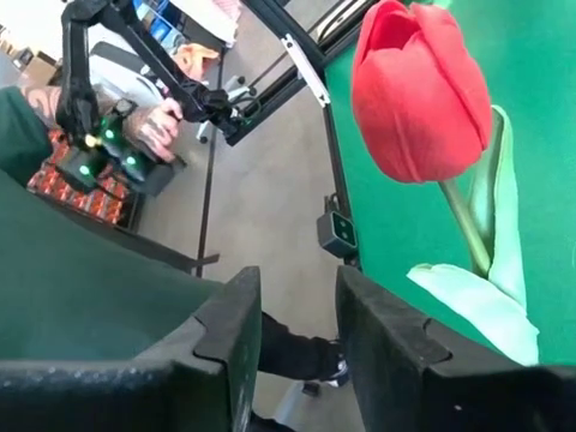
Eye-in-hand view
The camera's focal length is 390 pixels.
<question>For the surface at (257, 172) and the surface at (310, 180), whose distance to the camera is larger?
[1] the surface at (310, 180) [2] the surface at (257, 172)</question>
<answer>[2] the surface at (257, 172)</answer>
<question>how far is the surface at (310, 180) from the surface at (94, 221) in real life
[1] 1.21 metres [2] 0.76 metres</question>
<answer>[1] 1.21 metres</answer>
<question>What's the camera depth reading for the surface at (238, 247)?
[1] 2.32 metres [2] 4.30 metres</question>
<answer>[1] 2.32 metres</answer>
